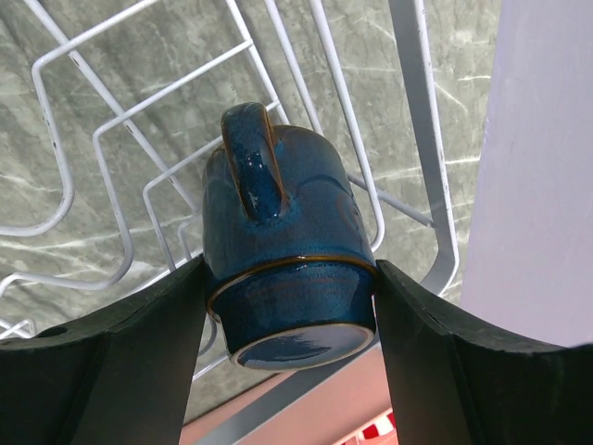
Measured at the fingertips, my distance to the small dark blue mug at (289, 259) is 1.7 in.
